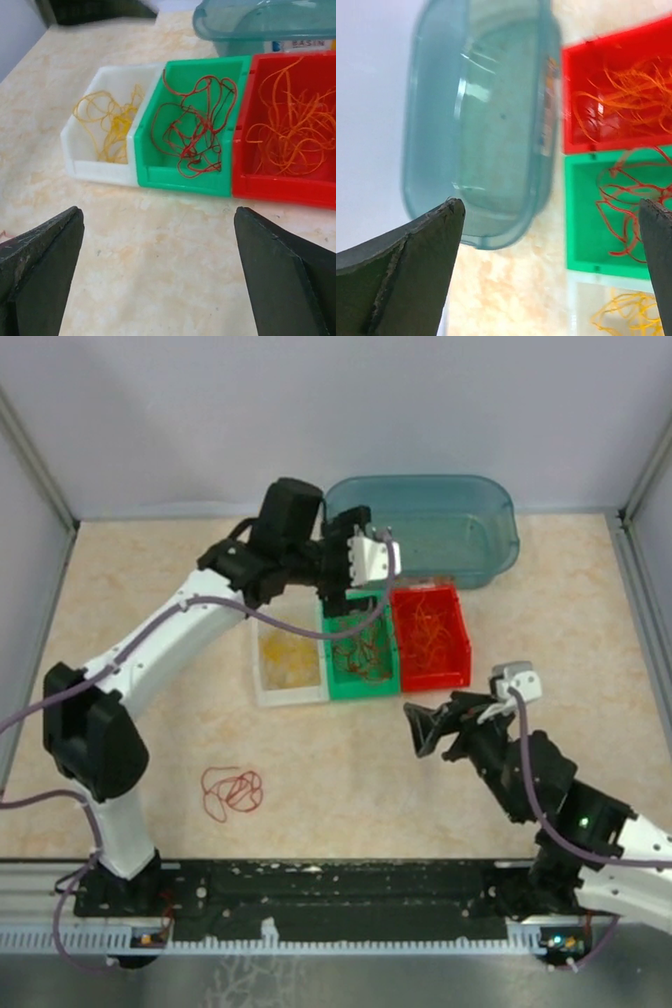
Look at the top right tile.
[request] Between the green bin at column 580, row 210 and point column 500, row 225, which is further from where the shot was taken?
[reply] point column 500, row 225
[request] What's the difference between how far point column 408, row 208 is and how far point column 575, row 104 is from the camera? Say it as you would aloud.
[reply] sixteen centimetres
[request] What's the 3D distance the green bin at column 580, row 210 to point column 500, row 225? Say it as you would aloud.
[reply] eighteen centimetres
